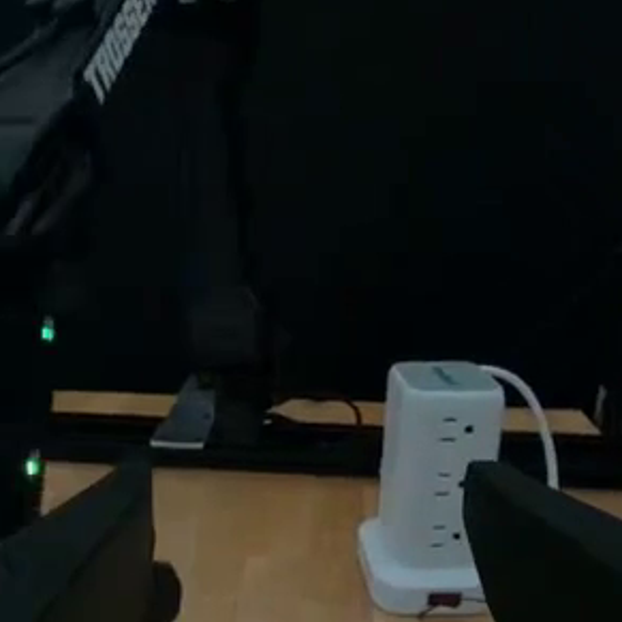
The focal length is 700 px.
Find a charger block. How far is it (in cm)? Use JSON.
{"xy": [443, 402], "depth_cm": 41.2}
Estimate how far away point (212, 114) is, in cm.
50.3
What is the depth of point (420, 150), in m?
0.926
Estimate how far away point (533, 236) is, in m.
0.935
